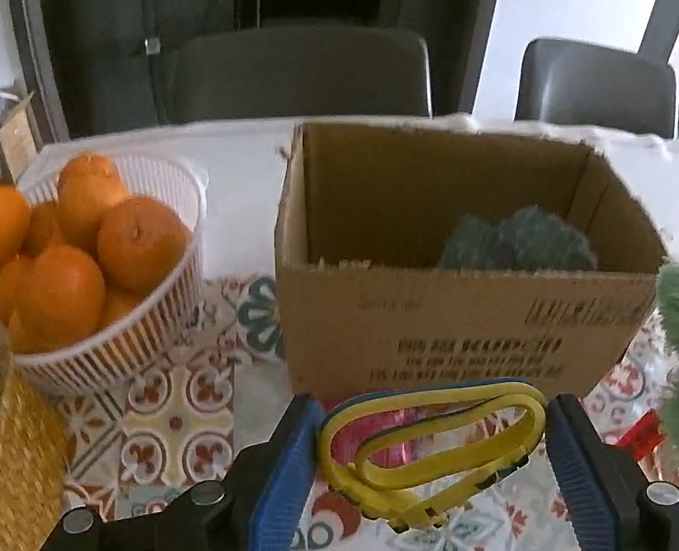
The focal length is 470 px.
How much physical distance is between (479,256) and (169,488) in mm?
278

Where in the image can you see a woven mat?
(9, 499)

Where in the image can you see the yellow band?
(432, 450)

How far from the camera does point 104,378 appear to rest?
332 millimetres

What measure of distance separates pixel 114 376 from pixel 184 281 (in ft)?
0.313

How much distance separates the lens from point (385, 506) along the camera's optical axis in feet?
0.342

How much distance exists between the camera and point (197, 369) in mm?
365

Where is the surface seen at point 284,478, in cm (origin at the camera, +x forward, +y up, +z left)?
(9.0, -4.1, 1.3)

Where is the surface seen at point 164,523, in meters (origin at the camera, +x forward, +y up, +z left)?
(0.071, -0.043, 0.033)

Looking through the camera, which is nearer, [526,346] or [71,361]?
[526,346]

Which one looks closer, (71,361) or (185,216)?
(71,361)

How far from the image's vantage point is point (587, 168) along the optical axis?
1.085 ft

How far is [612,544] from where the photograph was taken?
2.33 inches

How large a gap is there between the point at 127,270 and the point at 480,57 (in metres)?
1.400

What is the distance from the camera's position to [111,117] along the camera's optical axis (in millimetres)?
1543

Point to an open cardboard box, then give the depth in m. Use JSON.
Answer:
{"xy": [463, 331], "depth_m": 0.258}

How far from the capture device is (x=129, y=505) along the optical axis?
0.285 metres

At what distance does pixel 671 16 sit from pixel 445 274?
3.277 m

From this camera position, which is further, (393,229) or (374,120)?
(374,120)

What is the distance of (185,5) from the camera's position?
1.279 metres
